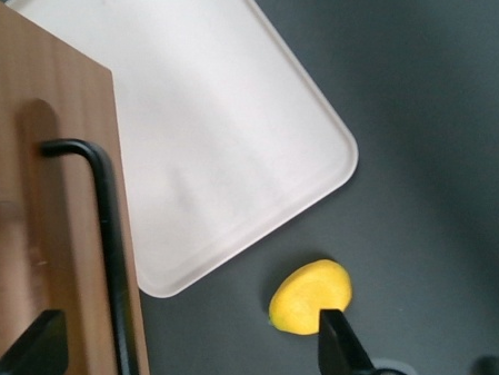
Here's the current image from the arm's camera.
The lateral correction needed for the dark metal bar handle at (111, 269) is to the left.
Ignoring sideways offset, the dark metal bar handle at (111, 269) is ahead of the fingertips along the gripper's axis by 2.1 centimeters.
